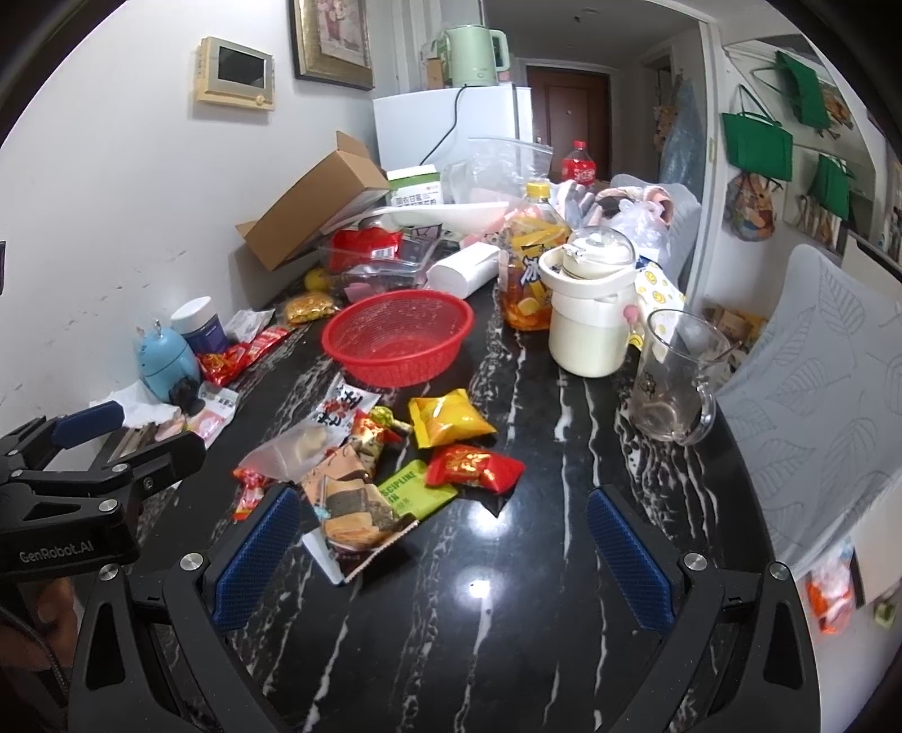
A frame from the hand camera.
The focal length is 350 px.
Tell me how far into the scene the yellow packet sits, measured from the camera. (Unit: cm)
About 31.0 cm
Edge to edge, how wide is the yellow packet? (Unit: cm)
About 6.2 cm
